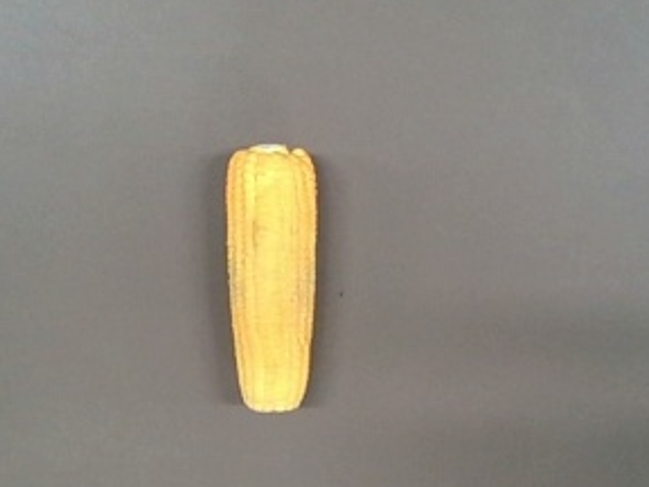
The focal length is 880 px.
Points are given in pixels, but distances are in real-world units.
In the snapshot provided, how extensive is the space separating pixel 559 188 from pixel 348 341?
15.9 cm

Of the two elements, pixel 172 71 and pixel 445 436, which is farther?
pixel 445 436

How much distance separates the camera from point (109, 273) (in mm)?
527

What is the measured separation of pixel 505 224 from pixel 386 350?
0.349 ft

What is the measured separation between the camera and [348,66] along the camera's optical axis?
20.28 inches

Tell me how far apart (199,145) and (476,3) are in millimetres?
182

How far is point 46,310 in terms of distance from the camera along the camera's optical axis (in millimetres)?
529

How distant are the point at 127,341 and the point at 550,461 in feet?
0.916

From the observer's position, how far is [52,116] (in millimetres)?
512

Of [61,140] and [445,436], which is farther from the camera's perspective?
[445,436]

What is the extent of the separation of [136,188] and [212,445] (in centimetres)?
16.7

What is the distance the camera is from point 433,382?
0.545m

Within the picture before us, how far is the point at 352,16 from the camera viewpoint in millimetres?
511

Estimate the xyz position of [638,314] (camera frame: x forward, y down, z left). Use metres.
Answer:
(0.544, 0.045, -0.197)

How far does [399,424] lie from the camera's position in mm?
548

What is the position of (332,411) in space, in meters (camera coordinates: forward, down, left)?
(0.545, 0.106, -0.005)

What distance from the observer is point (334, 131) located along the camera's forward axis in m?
0.520

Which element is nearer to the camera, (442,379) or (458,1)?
(458,1)

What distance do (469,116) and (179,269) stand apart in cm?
19.7

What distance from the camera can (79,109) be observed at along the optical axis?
513mm

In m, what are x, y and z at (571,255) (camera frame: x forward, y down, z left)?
(0.537, 0.008, -0.152)
